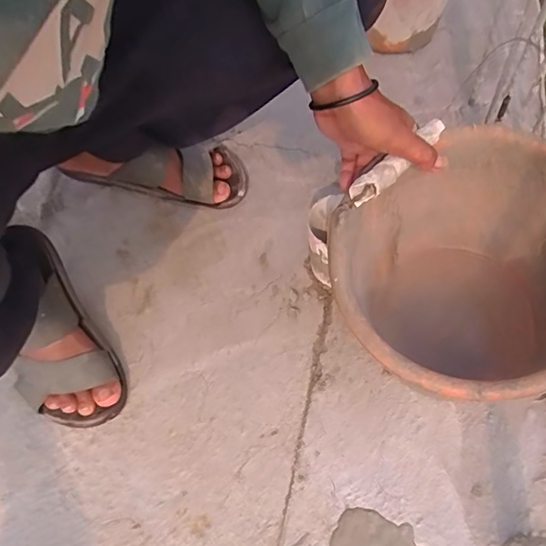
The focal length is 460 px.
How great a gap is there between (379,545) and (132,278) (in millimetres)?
463

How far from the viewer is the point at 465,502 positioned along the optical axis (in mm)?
457

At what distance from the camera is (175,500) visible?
50.8 cm

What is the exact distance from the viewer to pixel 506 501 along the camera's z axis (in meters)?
0.448

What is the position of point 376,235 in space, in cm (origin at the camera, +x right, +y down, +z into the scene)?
(11.6, -4.0, 51.3)

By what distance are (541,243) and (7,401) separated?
647mm

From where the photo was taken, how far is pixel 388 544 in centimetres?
44.4

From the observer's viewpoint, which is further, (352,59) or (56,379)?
(56,379)

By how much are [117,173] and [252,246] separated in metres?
0.197

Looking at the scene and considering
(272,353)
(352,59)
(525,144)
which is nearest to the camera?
(352,59)

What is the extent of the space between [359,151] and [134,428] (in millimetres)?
407

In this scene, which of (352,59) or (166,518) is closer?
(352,59)

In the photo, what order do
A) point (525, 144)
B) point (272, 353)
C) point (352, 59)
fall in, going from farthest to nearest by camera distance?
point (272, 353)
point (525, 144)
point (352, 59)

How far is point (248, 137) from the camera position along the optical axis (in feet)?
2.461

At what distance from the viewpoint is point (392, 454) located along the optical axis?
1.649 feet

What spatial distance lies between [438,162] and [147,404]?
0.429 metres

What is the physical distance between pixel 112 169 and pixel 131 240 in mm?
97

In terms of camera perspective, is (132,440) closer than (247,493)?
No

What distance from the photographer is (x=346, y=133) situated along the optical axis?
0.438m

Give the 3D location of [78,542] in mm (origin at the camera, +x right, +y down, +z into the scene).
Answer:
(-207, 291, 496)

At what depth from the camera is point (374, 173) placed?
17.19 inches

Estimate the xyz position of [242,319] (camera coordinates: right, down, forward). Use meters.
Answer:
(-0.038, 0.064, 0.620)

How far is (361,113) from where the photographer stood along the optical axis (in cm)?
41.6
